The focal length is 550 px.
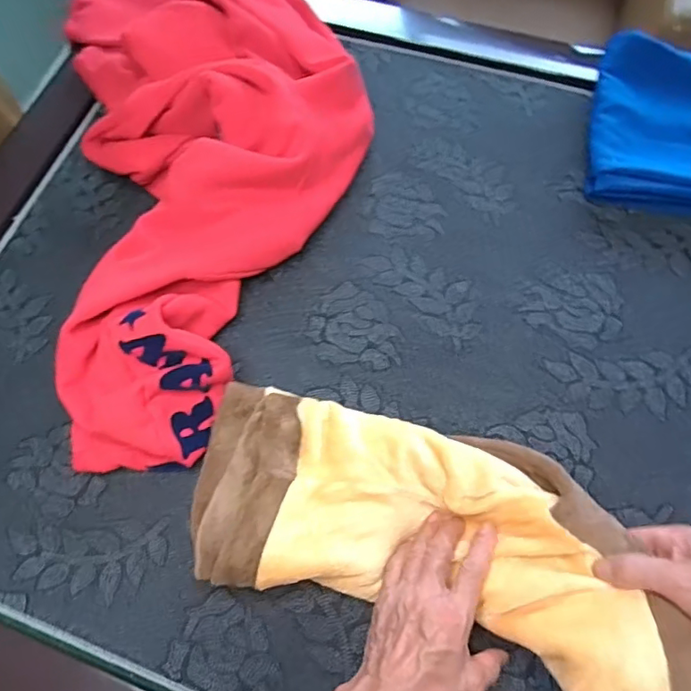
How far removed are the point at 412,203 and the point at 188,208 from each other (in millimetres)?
250

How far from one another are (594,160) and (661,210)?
0.090 metres

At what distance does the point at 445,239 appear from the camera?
0.621m

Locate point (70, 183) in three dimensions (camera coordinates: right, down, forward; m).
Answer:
(-0.318, -0.185, 0.633)

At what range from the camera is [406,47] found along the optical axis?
73.1 cm

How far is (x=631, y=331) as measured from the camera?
0.577 meters

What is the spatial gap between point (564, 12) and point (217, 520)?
138.4cm

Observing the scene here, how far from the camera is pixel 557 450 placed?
20.65 inches

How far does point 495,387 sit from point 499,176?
25.5 centimetres

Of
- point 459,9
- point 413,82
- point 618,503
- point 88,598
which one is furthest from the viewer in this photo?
point 459,9

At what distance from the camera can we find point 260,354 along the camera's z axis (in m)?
0.560

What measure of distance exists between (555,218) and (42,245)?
569 millimetres

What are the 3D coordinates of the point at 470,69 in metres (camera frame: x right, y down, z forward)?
(0.150, -0.335, 0.713)

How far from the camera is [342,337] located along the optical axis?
22.48 inches

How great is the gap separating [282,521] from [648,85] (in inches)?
24.84

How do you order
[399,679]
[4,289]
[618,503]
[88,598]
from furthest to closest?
[4,289]
[618,503]
[88,598]
[399,679]

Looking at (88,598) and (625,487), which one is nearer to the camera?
(88,598)

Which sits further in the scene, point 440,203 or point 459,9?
point 459,9

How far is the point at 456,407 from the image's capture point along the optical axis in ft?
1.771

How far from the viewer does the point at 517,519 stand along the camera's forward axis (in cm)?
42.3

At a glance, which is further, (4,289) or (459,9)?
(459,9)

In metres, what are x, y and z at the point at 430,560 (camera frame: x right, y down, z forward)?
(0.066, 0.169, 0.420)

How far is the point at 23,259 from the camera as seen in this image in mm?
597
